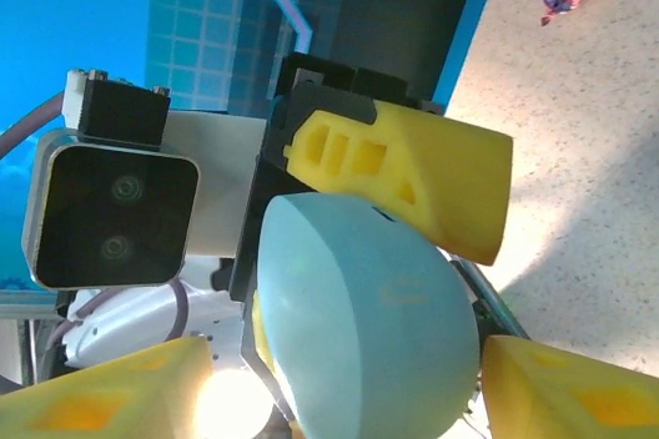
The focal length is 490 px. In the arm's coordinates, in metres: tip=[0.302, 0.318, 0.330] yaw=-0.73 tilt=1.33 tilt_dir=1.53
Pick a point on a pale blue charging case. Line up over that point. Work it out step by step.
Pale blue charging case: pixel (371, 329)
Going straight down, the gripper lands at: (346, 360)
Gap right in the picture ≈ 0.023 m
Gap up in the picture ≈ 0.004 m
Picture right, in the arm's axes = (cos(yaw), sin(yaw)) = (cos(-0.73), sin(-0.73)) = (0.745, -0.667)
Picture up, in the arm's axes = (-sin(yaw), cos(yaw)) = (0.667, 0.745)
Move = gap right × picture right + gap up × picture up = 0.023 × (0.745, -0.667) + 0.004 × (0.667, 0.745) = (0.020, -0.012) m
New position = tip + move = (0.302, 0.318) + (0.020, -0.012) = (0.322, 0.306) m
Distance to move = √(0.020² + (-0.012)²) = 0.023 m
Lined up before the move (within 0.02 m)? 0.023 ≥ 0.02, so no
